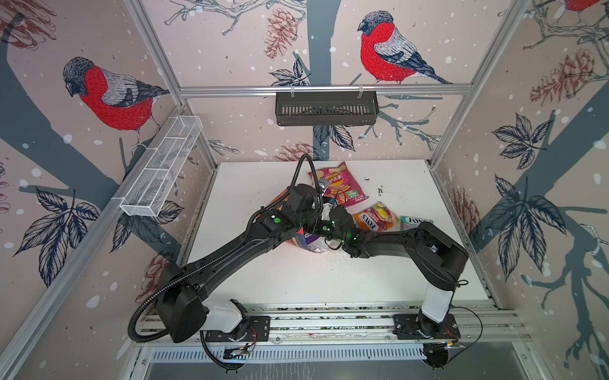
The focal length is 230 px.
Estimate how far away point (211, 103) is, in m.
1.014
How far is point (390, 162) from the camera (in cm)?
122.4
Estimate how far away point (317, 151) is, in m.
1.234
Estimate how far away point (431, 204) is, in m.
1.072
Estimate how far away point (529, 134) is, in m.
0.689
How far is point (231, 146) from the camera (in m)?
1.197
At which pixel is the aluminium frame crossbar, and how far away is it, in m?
(183, 92), 0.942 m
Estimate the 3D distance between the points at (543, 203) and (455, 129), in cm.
52.6
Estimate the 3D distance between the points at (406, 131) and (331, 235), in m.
0.694
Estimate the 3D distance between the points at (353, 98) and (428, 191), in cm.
57.6
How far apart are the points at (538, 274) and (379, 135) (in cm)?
77.0
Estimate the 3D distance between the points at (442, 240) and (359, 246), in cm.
22.5
